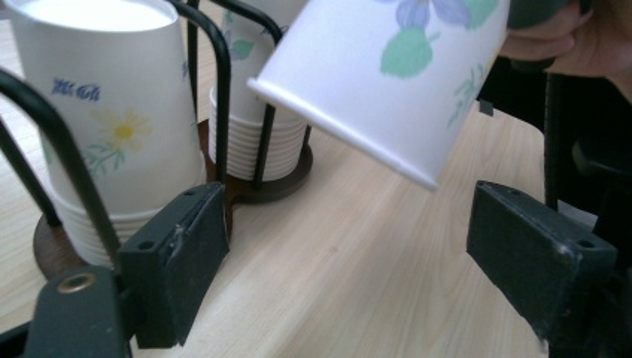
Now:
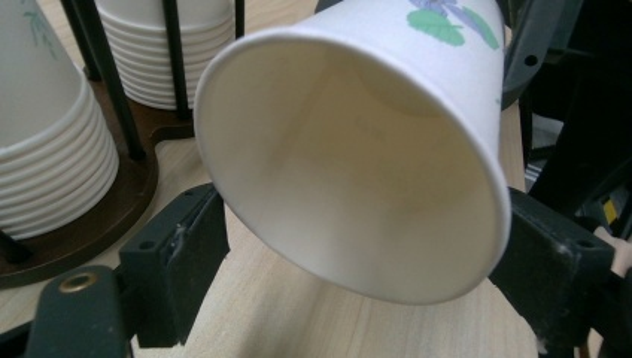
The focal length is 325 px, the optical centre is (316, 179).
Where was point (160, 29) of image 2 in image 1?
[259, 124]
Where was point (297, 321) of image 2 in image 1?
out of view
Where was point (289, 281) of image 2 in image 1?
[328, 341]
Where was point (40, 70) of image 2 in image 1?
[189, 158]
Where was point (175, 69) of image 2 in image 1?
[260, 152]
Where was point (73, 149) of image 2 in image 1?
hidden
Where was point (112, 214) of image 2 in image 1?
hidden
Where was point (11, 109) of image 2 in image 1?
[167, 182]
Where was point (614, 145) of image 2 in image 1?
out of view
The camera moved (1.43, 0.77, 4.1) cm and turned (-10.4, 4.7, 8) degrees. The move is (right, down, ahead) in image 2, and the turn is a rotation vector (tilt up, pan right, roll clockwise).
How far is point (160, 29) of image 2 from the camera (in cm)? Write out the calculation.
Match in image 1: (259, 124)
Lens distortion: small
Corrected for the turn = (259, 124) rotated by (10.4, -4.7, -8) degrees = (216, 70)
Shift in x = 216 - 160 = 56 px
Pixels from centre = 216 - 316 = -100 px
Depth = (focal length * move right - pixels from centre * move ahead) / shift = (325 * 1.43 - (-100) * 4.1) / 56 = (464.75 - (-410)) / 56 = 874.75 / 56 = 15.6 cm
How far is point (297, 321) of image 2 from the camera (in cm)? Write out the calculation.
Match in image 1: out of view, so can't triangulate
Depth by eye ≈ 14.5 cm
